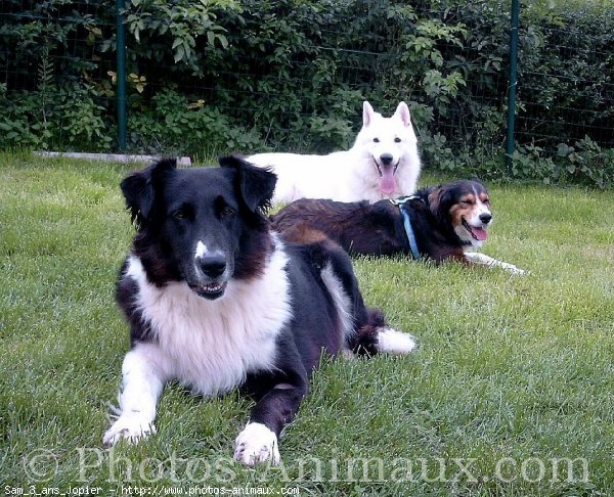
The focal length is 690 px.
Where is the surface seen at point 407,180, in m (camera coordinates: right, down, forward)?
(1.18, -0.80, 8.01)

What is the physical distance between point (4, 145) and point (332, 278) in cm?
626

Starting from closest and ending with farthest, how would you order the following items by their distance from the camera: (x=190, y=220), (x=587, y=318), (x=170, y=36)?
(x=190, y=220)
(x=587, y=318)
(x=170, y=36)

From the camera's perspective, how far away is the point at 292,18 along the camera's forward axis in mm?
9977

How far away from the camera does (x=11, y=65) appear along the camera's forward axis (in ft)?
29.4

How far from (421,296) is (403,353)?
111cm

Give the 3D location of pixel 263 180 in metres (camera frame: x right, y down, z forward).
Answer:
(-0.20, -0.31, 3.11)

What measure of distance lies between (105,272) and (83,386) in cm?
172

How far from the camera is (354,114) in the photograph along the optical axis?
33.2ft

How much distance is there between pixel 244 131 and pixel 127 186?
23.5ft

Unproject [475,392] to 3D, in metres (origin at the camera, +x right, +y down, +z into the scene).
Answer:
(0.79, 0.68, 3.22)

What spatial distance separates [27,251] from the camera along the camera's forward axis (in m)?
4.92

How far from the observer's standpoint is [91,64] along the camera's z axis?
9258 mm

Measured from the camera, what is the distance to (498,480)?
249cm

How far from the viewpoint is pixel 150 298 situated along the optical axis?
3064 millimetres

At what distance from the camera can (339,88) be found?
10.2 meters

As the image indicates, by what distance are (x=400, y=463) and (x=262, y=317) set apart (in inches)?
36.5

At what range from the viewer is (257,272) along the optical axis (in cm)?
313

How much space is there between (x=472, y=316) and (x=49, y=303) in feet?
8.45

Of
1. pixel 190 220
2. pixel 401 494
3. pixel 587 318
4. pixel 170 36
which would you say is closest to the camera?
pixel 401 494

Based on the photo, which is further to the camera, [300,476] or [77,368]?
[77,368]

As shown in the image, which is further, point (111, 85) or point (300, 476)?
point (111, 85)

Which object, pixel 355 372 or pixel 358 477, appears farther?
pixel 355 372
